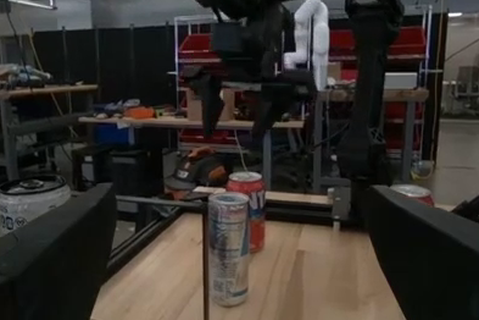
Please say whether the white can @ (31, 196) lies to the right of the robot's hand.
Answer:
No.
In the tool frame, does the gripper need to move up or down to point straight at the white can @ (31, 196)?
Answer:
Down.
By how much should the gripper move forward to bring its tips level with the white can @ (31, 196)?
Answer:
0.180 m.
